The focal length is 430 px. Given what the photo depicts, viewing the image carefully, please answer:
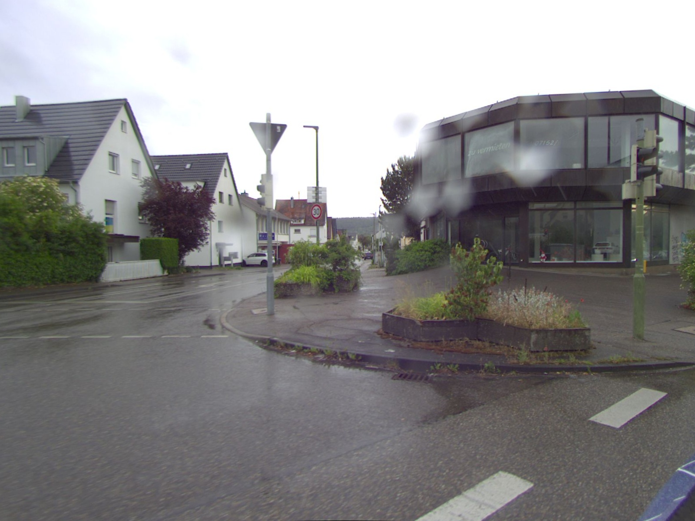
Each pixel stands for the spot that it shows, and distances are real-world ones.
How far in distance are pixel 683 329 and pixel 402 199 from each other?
2489cm

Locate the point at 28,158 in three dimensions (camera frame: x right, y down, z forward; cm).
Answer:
(-2015, -624, 2710)

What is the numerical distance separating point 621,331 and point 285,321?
6.07 metres

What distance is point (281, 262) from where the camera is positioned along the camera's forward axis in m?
13.1

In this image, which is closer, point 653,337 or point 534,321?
point 534,321

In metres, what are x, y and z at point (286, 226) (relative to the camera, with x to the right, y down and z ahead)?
(-9.75, -5.17, 68.50)

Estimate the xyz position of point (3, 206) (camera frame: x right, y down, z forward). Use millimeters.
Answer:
(-13000, -1978, 16216)

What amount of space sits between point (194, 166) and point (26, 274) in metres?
27.5

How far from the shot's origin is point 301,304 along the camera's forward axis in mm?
10772

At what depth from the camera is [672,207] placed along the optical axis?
21.3 meters

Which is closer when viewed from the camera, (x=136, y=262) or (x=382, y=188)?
(x=136, y=262)

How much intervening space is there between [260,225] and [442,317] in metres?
50.7

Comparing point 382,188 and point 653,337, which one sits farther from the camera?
point 382,188

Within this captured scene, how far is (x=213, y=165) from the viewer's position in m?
42.9

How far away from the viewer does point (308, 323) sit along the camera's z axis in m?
8.18

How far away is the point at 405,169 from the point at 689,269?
72.9 ft

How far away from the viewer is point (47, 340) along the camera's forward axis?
23.8 ft

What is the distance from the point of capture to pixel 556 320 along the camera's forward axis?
626 centimetres

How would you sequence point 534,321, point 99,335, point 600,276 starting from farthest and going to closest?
point 600,276, point 99,335, point 534,321

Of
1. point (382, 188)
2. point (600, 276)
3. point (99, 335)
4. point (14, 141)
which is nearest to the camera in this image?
point (99, 335)

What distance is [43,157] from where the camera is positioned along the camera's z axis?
970 inches

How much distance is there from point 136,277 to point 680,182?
2747cm

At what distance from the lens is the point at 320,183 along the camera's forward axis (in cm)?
1685
